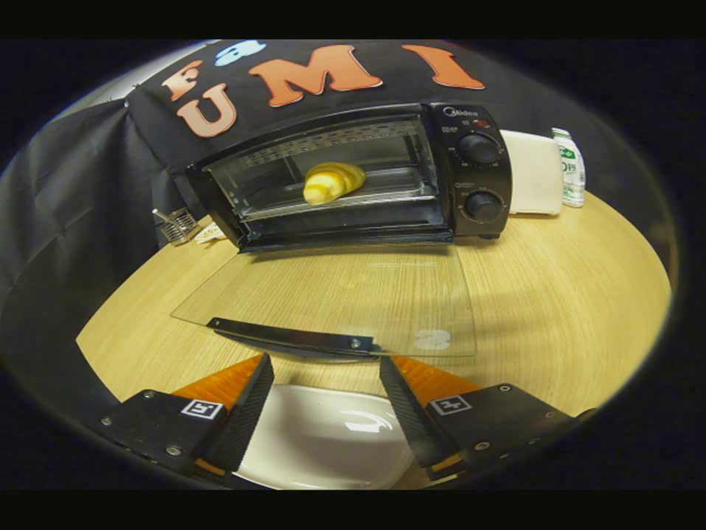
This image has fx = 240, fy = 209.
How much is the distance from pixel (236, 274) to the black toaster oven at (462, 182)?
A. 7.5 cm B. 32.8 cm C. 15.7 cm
B.
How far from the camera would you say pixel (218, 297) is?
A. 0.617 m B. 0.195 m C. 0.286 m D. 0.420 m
C.
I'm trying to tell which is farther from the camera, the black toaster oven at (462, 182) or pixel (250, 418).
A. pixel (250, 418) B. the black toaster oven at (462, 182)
B.
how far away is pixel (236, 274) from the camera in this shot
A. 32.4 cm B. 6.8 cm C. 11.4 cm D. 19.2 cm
A.
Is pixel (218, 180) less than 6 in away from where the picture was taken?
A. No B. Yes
A.
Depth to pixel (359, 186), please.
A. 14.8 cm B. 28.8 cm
B.
